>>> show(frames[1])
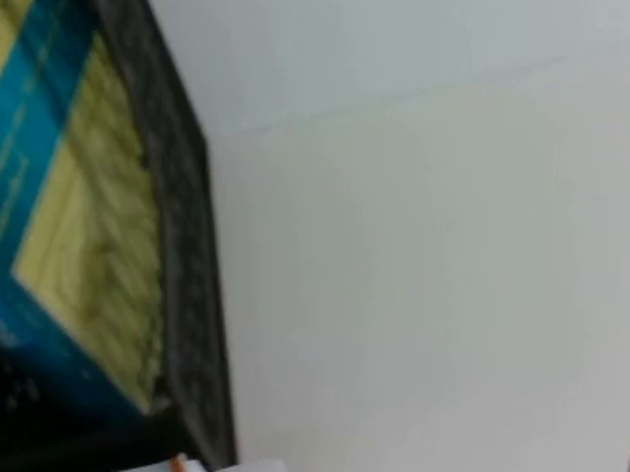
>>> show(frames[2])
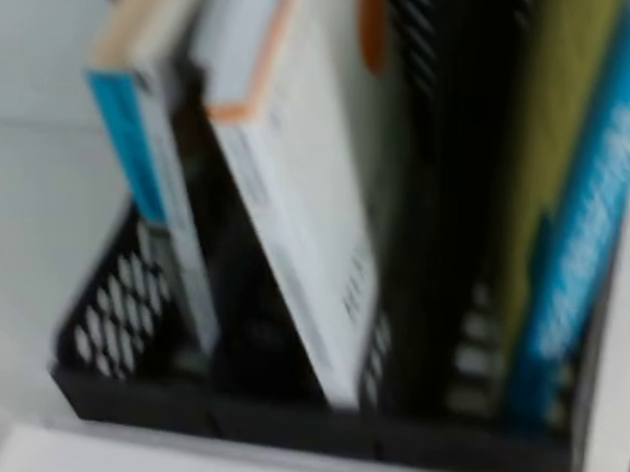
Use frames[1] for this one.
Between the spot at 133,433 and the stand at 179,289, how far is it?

7.8 centimetres

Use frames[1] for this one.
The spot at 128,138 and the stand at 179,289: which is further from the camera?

the spot at 128,138

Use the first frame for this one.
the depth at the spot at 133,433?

39.6 centimetres

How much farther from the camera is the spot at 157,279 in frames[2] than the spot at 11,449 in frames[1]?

15.5 centimetres

